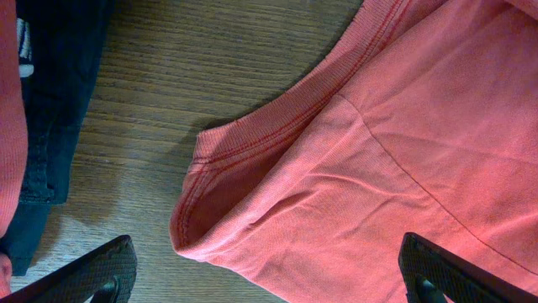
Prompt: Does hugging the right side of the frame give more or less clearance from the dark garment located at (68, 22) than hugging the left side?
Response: more

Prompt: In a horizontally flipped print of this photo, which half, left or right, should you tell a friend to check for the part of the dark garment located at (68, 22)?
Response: right

